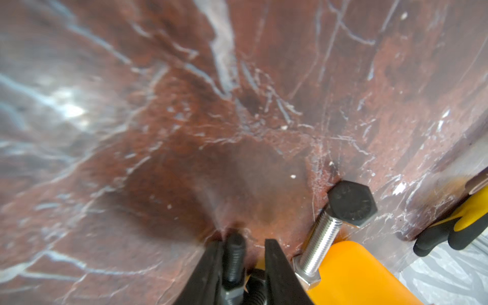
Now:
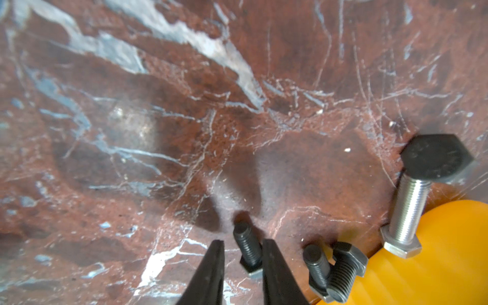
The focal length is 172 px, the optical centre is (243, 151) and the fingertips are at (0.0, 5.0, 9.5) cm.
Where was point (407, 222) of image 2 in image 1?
[316, 256]
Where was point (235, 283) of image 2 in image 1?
out of view
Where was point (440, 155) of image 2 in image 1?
[357, 202]
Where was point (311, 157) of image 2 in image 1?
[261, 174]
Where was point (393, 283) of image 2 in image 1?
out of view
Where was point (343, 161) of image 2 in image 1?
[286, 187]
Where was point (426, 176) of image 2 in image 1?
[344, 217]
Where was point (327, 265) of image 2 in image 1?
[242, 295]
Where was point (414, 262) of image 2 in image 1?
[311, 293]
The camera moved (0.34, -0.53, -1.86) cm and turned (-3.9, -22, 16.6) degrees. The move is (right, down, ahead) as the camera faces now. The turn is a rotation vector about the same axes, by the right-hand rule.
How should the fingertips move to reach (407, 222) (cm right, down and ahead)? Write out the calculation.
Same point in image 1: (316, 256)
Lens distortion: small
Without the rotation = (316, 256) rotated by (3.9, 22, -16.6) degrees = (447, 229)
Shift in x = 447 - 407 = 40 px
Pixels from centre = 447 - 243 = 204 px
Depth = (focal length * move right - pixels from centre * move ahead) / shift = (172 * 0.34 - 204 * (-1.86)) / 40 = (58.48 - (-379.44)) / 40 = 437.92 / 40 = 10.9 cm
Right of the camera ≈ 10.5 cm
Down from the camera ≈ 4.2 cm
From the fingertips = (right, down, depth) - fingertips = (10.5, 4.2, 10.9) - (0.0, 5.0, 9.5) = (10.5, -0.8, 1.4) cm
Between the fingers? no
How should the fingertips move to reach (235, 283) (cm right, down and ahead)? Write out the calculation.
Same point in image 1: out of view, so can't triangulate
Depth by eye ≈ 13.6 cm
Right of the camera ≈ -0.6 cm
Down from the camera ≈ 9.8 cm
From the fingertips = (right, down, depth) - fingertips = (-0.6, 9.8, 13.6) - (0.0, 5.0, 9.5) = (-0.6, 4.8, 4.1) cm
Between the fingers? no
